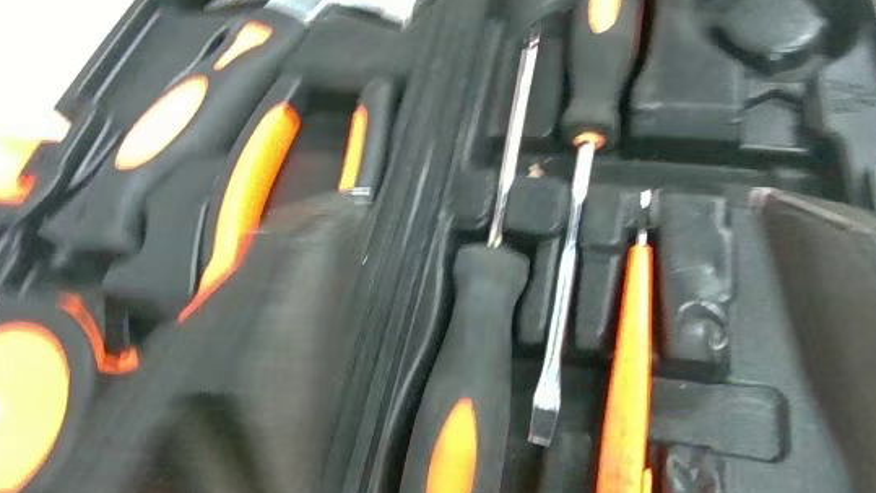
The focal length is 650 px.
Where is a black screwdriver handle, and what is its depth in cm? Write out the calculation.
Position in the image: (605, 25)
Edges: (569, 47), (635, 57)
Apparent size = √((635 - 569)² + (57 - 47)²) = 67 px
True size ≈ 2.3 cm
Distance = focal length · true size / apparent size = 650 · 2.3 / 67 = 22.3 cm
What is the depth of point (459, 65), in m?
0.22
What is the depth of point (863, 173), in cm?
18.1
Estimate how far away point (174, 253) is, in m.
0.19
